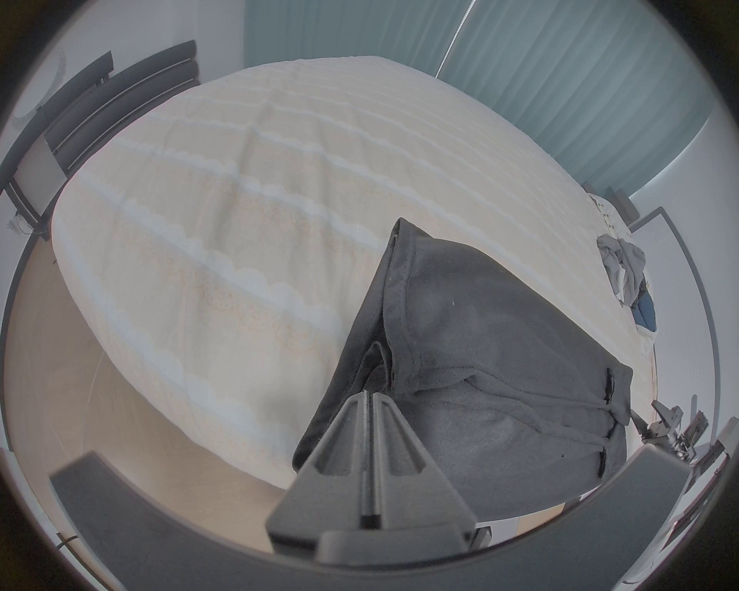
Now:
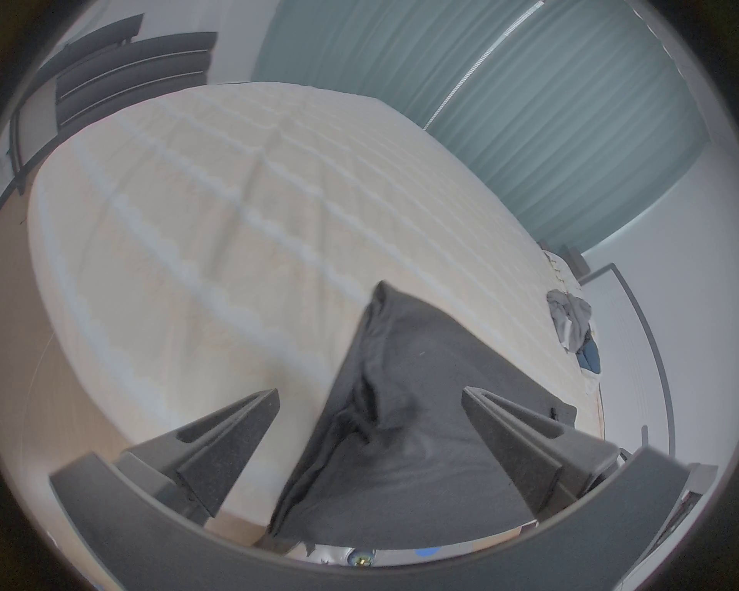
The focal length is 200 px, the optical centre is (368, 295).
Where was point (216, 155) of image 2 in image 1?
[211, 141]
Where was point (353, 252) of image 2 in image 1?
[362, 200]
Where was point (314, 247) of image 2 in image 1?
[317, 201]
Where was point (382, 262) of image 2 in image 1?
[398, 206]
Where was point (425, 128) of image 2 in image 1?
[436, 76]
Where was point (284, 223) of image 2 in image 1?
[284, 183]
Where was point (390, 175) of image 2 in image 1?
[399, 121]
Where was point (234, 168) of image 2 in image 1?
[230, 147]
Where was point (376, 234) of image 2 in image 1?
[387, 178]
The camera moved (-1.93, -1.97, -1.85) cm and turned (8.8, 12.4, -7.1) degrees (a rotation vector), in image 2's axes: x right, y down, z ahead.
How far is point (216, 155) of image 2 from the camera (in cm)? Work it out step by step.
Match in image 1: (211, 141)
Lens distortion: too large to triangulate
Depth ~ 15.9 cm
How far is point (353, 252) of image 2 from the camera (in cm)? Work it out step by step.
Match in image 1: (362, 200)
Lens distortion: small
Without the rotation = (362, 200) rotated by (-8.8, -12.4, 7.1) degrees = (329, 231)
Disparity in x = 329 - 353 = -24 px
Pixels from centre = 329 - 368 = -39 px
Depth = (focal length * move right - pixels from centre * move ahead) / disparity = (200 * (-1.93) - (-39) * (-1.85)) / (-24) = (-386 - 72.15) / (-24) = -458.15 / (-24) = 19.1 cm
